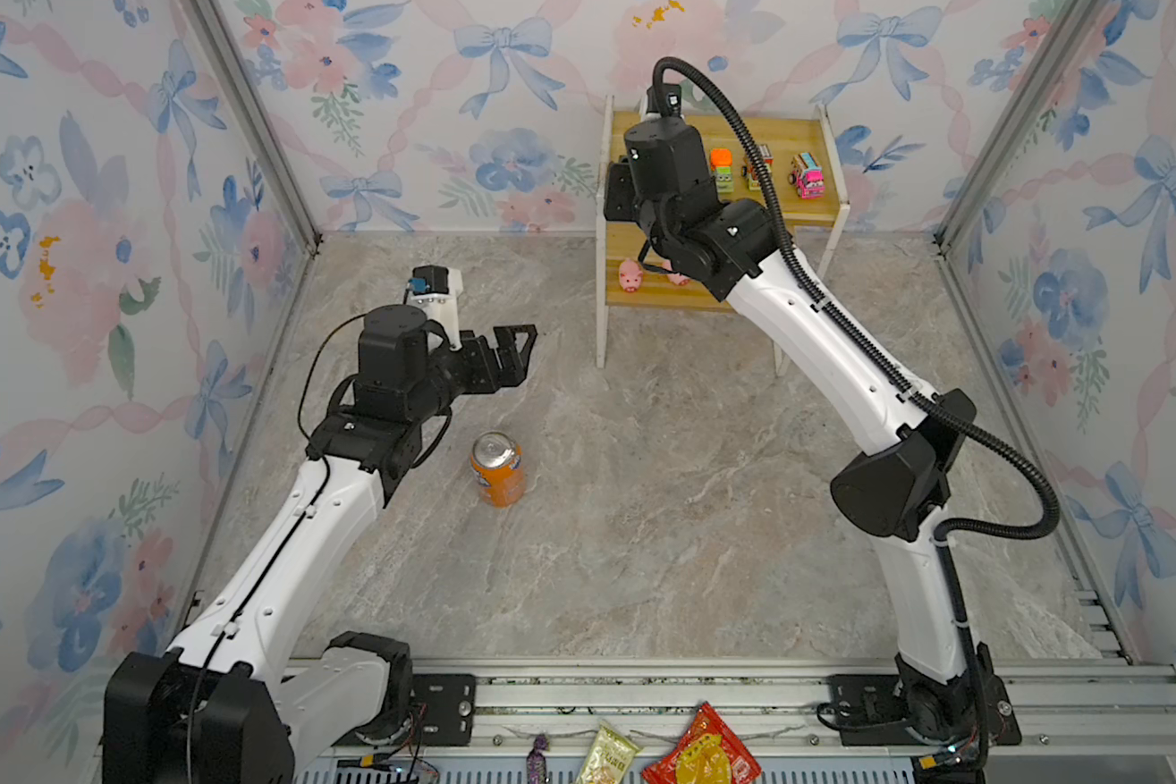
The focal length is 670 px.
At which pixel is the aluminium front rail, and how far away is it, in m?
(1137, 713), 0.775 m
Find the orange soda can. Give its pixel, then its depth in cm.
(496, 460), 83.2 cm
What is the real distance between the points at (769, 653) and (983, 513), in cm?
36.3
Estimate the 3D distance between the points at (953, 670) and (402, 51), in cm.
102.4
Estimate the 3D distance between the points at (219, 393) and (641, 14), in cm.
82.3
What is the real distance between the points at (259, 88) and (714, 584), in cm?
97.6
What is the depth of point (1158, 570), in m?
0.812
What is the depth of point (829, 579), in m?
0.855
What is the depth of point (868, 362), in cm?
53.6
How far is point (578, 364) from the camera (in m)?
1.058
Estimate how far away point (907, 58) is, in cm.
100.0
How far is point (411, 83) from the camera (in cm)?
103.5
